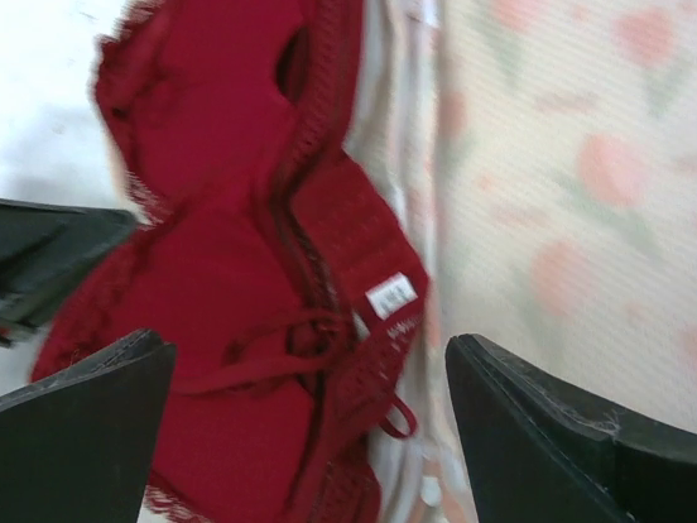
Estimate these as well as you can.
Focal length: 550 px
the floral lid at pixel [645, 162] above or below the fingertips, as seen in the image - above
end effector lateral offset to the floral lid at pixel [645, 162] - 120 mm to the right
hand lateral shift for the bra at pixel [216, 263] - 38 mm to the left
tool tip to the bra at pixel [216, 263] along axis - 66 mm
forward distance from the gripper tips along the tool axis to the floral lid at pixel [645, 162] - 73 mm
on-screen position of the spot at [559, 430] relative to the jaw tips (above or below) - below
